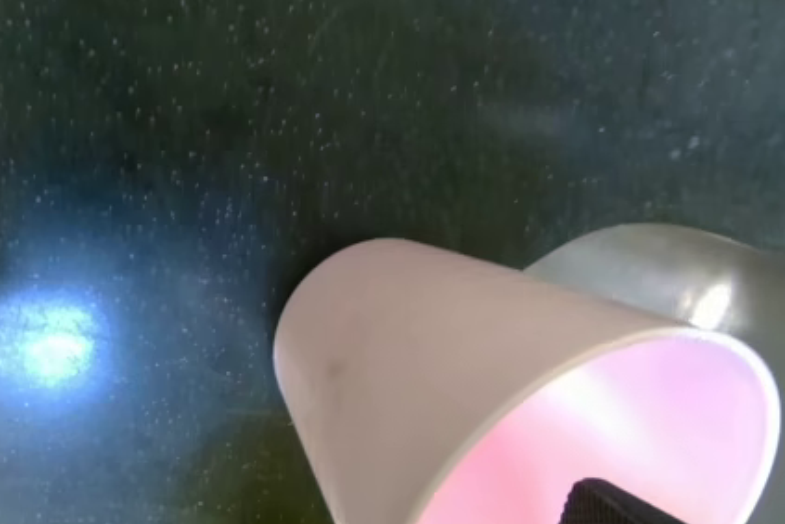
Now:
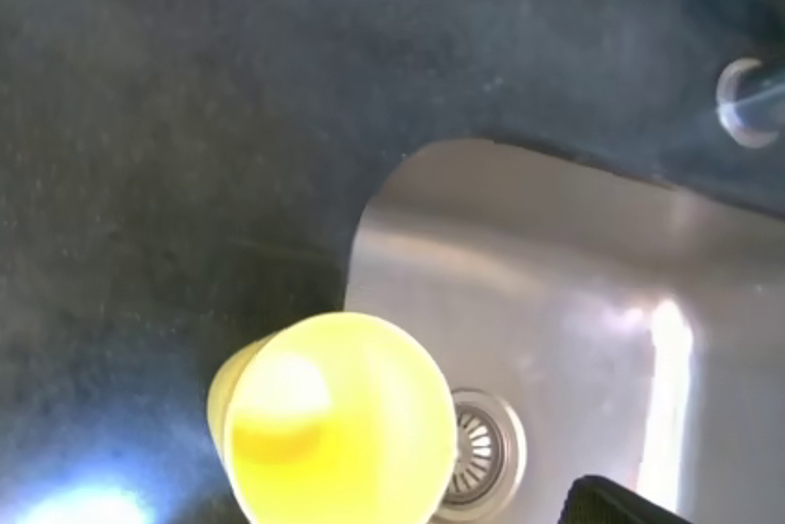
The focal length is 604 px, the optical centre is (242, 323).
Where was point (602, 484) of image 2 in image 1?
on the gripper
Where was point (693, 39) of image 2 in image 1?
out of view
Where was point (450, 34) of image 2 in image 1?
[677, 23]
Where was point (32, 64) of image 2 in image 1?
out of view
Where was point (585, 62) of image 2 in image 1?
out of view
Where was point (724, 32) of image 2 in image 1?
out of view
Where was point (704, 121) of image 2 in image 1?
out of view
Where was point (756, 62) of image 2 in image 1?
out of view
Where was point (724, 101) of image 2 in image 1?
out of view
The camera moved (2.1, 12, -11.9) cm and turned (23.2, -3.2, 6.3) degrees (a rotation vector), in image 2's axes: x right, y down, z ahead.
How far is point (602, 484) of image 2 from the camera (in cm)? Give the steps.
Same point in image 1: it moves with the camera, so can't triangulate
Depth ≈ 8.4 cm
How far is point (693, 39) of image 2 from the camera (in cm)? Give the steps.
Same point in image 1: out of view, so can't triangulate
Depth ≈ 36.2 cm
